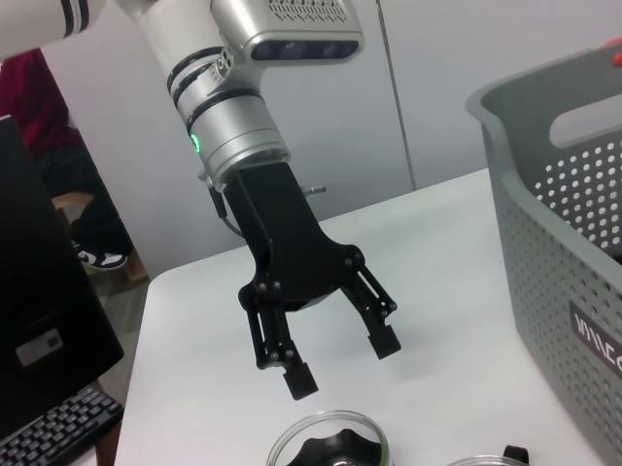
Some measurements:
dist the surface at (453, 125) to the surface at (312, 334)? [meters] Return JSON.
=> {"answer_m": 0.366}
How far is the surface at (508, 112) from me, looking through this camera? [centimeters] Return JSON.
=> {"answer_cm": 41.2}
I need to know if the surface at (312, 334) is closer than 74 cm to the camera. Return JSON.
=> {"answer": true}
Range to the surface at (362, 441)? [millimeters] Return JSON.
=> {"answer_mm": 377}
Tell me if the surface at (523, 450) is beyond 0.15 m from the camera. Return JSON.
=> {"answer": true}
